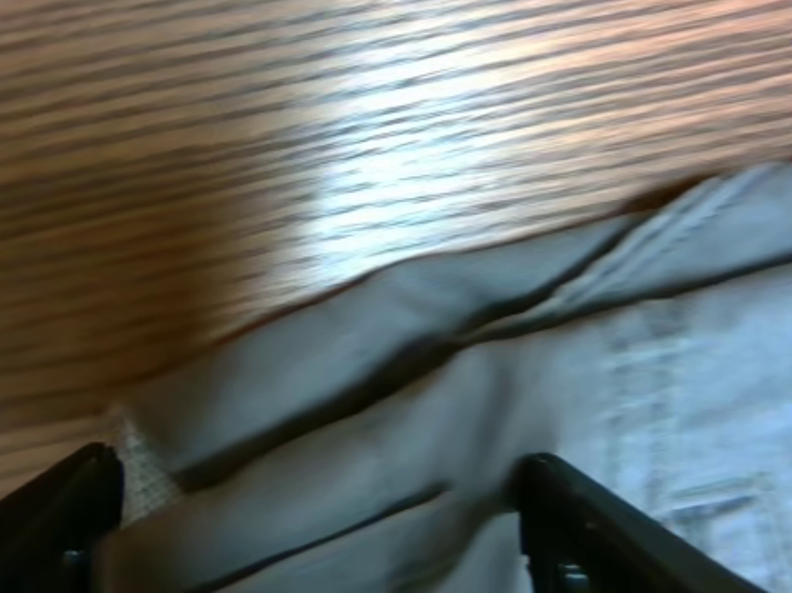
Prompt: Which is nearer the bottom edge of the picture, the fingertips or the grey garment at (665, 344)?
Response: the fingertips

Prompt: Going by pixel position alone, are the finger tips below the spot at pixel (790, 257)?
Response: yes

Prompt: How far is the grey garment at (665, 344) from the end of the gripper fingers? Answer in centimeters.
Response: 7.2 cm

